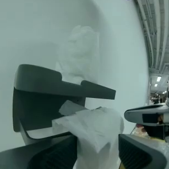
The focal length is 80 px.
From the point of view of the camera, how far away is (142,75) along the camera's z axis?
1155 mm

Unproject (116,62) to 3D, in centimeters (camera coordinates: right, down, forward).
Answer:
(15.1, -11.1, 37.5)

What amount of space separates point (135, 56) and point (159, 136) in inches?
28.58

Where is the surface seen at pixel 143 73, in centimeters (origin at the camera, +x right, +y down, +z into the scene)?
(104.8, -21.6, 125.8)

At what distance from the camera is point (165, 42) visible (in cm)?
135.4

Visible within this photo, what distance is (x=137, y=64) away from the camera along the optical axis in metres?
0.770

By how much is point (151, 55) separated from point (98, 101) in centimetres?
280.0

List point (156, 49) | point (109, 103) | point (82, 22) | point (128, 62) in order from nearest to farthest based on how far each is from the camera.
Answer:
point (82, 22)
point (109, 103)
point (128, 62)
point (156, 49)

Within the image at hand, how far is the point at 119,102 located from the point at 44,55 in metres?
0.440

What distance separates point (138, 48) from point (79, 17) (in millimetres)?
907

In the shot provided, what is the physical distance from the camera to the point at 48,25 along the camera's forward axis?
0.144 metres

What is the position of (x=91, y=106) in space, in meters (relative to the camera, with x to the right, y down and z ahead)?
(0.022, 0.072, 0.262)

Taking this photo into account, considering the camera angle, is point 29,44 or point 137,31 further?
point 137,31

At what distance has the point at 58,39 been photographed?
164 mm

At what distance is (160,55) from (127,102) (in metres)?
2.682

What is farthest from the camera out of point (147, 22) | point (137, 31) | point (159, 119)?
point (147, 22)

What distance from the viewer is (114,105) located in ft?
1.307

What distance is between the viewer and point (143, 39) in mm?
1229

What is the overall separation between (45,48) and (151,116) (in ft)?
0.845

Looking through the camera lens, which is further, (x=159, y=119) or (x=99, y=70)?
(x=99, y=70)

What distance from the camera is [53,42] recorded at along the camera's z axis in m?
0.157

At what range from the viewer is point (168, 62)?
2.110 metres
